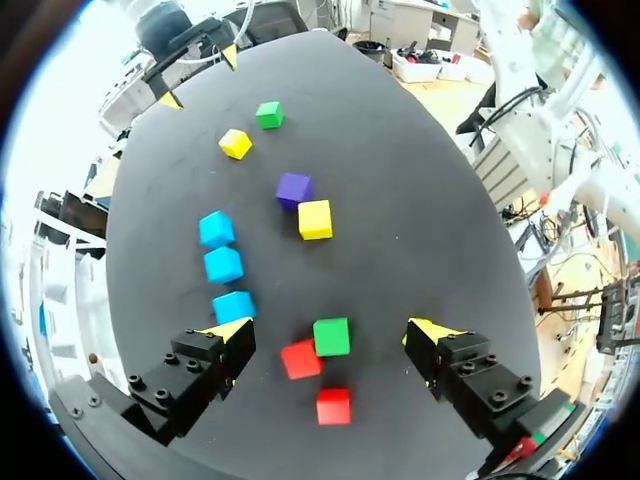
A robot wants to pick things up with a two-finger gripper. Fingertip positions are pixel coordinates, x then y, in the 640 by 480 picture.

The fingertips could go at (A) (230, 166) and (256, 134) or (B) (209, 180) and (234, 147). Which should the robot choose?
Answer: A

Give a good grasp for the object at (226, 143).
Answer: [[220, 164], [248, 130]]

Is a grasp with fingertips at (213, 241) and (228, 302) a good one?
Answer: No

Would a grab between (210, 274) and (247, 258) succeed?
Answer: Yes

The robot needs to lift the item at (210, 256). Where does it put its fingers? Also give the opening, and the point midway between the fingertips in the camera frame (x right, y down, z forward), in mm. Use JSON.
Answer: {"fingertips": [[216, 286], [239, 246]], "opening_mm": 54, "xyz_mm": [-116, 25, 219]}

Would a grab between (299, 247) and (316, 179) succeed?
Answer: Yes

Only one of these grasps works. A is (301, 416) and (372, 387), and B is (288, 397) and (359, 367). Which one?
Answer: A

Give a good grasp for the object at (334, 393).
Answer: [[310, 403], [361, 400]]

